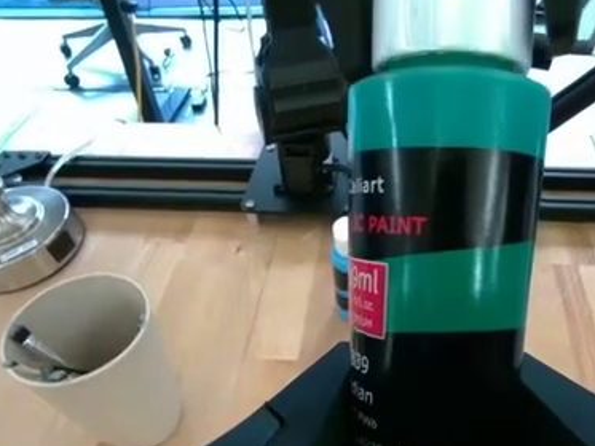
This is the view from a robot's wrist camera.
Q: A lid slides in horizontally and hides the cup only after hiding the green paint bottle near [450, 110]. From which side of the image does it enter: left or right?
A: right
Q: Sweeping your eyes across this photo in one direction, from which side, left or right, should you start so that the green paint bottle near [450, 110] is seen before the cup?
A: right
